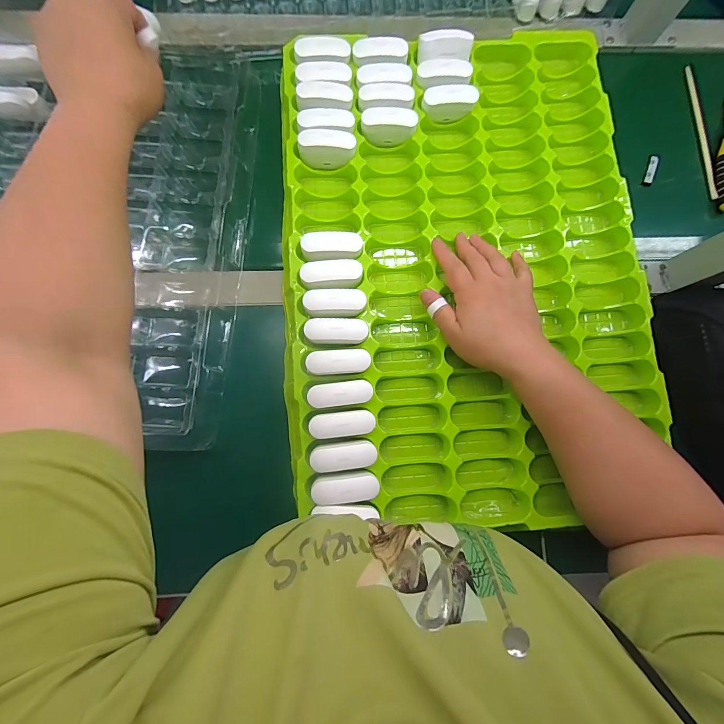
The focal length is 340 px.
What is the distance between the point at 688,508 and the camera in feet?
0.89

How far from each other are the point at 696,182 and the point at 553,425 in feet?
1.31

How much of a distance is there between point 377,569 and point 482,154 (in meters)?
0.44

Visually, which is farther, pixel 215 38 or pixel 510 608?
pixel 215 38

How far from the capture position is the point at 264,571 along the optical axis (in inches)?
8.72

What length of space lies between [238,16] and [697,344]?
636mm

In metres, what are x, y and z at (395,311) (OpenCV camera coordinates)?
(0.038, -0.058, 0.393)

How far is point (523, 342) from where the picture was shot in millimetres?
313

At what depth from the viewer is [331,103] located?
1.285 feet

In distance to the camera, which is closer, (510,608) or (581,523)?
(510,608)

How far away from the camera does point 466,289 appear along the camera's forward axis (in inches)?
13.46

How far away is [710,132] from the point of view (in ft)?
1.39

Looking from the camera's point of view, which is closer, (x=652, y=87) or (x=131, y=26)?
(x=131, y=26)

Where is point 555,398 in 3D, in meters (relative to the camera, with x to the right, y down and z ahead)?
(0.170, 0.032, 0.298)

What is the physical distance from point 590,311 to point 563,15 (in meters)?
0.39

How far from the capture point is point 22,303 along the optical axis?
0.20m

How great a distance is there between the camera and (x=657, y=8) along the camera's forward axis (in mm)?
404

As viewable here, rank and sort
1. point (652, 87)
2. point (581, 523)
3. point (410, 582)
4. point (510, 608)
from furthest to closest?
point (652, 87) > point (581, 523) > point (410, 582) > point (510, 608)

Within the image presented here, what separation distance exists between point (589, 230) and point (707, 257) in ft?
0.37

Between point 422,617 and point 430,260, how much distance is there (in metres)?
0.32

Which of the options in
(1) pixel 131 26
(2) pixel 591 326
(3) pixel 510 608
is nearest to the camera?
(3) pixel 510 608

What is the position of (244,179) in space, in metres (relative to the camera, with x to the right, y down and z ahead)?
(-0.135, -0.210, 0.391)

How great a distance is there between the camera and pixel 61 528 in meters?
0.15
